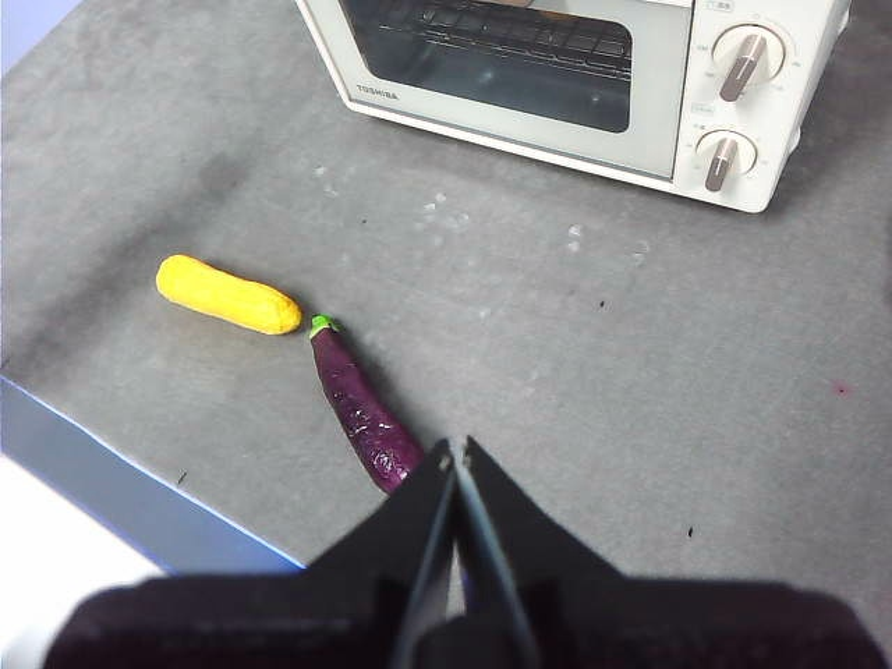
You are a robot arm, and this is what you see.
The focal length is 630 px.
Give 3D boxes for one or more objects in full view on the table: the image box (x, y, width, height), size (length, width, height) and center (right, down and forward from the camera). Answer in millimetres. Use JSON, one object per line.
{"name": "yellow corn", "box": [156, 255, 145, 79], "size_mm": [126, 35, 36], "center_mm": [-171, -26, 507]}

